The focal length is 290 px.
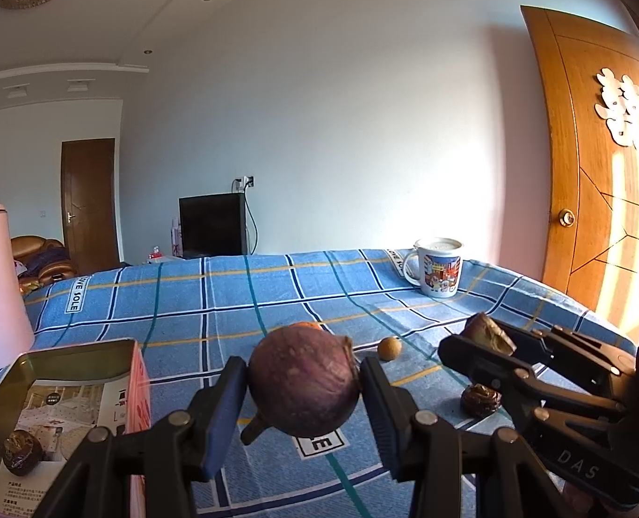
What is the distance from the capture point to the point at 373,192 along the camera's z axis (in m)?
1.342

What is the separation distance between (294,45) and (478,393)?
75.41 inches

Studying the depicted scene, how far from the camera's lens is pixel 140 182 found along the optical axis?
2.911 metres

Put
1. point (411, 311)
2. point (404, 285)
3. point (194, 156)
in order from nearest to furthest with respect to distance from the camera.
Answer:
point (411, 311) → point (404, 285) → point (194, 156)

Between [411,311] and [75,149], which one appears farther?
[75,149]

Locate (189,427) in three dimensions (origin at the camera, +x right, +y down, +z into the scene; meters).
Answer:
(-0.037, 0.047, 0.065)

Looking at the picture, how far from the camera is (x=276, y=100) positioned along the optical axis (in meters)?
1.566

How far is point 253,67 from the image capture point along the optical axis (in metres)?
1.622

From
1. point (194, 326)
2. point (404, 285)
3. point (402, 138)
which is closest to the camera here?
point (194, 326)

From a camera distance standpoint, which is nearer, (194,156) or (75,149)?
(194,156)

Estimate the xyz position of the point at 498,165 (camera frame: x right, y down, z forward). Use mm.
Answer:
(741, -407, 971)

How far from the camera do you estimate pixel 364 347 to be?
0.316m

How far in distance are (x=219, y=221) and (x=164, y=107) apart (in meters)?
1.786

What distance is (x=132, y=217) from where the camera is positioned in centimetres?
321.7

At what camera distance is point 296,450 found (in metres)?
0.166

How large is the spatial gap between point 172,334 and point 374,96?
4.440 ft

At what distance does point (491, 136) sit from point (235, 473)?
1307mm

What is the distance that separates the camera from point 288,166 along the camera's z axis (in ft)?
5.265

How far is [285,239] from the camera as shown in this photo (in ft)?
5.596

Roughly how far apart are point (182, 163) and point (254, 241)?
46.85 inches

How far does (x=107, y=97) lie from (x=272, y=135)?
354.8 cm

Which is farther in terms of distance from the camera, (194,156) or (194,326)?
(194,156)

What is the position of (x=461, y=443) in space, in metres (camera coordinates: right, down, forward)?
(0.043, 0.053, 0.064)
